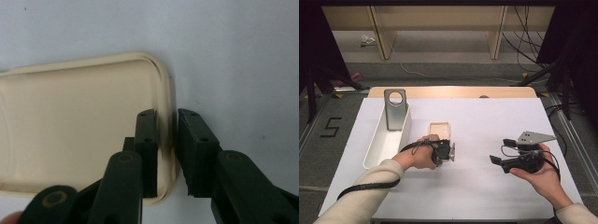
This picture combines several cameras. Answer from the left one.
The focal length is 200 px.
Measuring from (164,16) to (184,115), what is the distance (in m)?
0.051

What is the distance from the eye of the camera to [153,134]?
7.3cm

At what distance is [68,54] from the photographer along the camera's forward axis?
0.390ft

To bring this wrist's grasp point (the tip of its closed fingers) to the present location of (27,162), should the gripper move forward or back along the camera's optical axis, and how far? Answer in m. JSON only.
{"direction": "forward", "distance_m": 0.028}

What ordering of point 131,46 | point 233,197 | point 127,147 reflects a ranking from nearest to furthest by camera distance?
point 233,197
point 127,147
point 131,46

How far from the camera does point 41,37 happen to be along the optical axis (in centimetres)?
12.1

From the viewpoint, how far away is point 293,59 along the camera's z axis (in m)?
0.091

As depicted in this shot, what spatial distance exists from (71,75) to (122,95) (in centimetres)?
3.4

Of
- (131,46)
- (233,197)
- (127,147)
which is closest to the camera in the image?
(233,197)

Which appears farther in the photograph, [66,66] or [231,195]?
[66,66]

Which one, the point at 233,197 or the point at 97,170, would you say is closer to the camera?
the point at 233,197

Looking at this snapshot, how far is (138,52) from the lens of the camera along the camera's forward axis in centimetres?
10.8

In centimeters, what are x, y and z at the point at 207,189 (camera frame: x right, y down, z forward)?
(2.1, 2.8, 7.4)

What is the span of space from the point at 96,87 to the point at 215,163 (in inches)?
3.10

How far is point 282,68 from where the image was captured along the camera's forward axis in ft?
0.302

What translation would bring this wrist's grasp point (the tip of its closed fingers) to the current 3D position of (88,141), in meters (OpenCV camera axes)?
(-0.048, 0.011, 0.012)

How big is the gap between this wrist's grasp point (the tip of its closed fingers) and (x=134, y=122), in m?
0.018

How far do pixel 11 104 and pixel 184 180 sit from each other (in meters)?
0.122

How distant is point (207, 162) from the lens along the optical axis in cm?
7.1

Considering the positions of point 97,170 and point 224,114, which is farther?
point 97,170

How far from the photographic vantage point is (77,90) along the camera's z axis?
0.398ft

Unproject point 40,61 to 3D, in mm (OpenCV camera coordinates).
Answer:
(-67, -31, 125)

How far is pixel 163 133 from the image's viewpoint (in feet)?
0.311

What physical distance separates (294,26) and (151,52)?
2.57 inches

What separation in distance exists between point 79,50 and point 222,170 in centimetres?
9.9

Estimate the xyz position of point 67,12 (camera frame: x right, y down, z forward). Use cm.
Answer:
(-4.6, -5.6, 11.4)

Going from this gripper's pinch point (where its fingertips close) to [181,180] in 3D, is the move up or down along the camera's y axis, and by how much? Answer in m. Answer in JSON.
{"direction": "down", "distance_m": 0.031}
